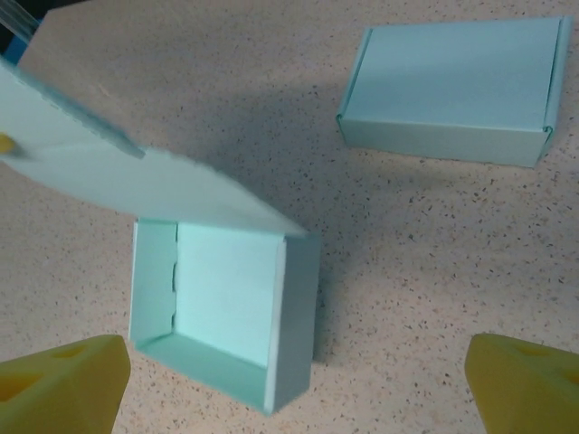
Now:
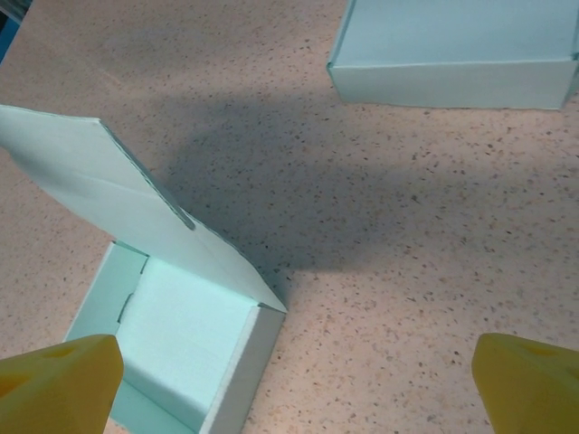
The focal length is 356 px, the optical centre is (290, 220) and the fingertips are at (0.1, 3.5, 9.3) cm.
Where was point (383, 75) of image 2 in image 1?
[386, 129]
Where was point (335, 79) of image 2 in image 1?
[342, 127]
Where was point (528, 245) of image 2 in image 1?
[508, 282]
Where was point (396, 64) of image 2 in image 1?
[398, 121]
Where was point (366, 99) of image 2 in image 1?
[369, 145]
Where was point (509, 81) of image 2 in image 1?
[493, 143]
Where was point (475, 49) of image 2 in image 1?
[465, 114]
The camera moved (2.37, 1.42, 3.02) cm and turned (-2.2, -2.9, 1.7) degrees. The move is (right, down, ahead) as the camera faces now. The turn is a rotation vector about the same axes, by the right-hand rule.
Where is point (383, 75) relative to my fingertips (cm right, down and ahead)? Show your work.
In image 1: (386, 129)
Lens distortion: small
With the camera's turn undone = (386, 129) rotated by (2.2, 2.9, -1.7) degrees = (404, 110)
Shift in y = 110 − 75 = 35 px
Pixels from centre = 110 − 220 = -110 px
Depth = (focal length × move down − pixels from centre × move ahead) ÷ shift = (356 × 1.42 − (-110) × 3.02) ÷ 35 = (505.52 − (-332.2)) ÷ 35 = 837.72 ÷ 35 = 23.9 cm
Right of the camera ≈ 6.3 cm
Down from the camera ≈ -9.9 cm
Offset = (right, down, depth) − fingertips = (6.3, -9.9, 23.9) − (0.1, 3.5, 9.3) = (6.2, -13.4, 14.6) cm
Between the fingers? no
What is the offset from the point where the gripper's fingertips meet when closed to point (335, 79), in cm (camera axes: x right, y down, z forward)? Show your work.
In image 1: (342, 127)
Lens distortion: small
With the camera's turn undone = (342, 127) rotated by (2.2, 2.9, -1.7) degrees = (358, 110)
Shift in y = 110 − 79 = 31 px
Pixels from centre = 110 − 220 = -110 px
Depth = (focal length × move down − pixels from centre × move ahead) ÷ shift = (356 × 1.42 − (-110) × 3.02) ÷ 31 = (505.52 − (-332.2)) ÷ 31 = 837.72 ÷ 31 = 27.0 cm
Right of the camera = (x − centre x) × depth ÷ focal length = (335 − 290) × 27.0 ÷ 356 = 3.4 cm
Down from the camera = (y − centre y) × depth ÷ focal length = (79 − 220) × 27.0 ÷ 356 = -10.7 cm
Offset = (right, down, depth) − fingertips = (3.4, -10.7, 27.0) − (0.1, 3.5, 9.3) = (3.3, -14.2, 17.7) cm
Between the fingers? no
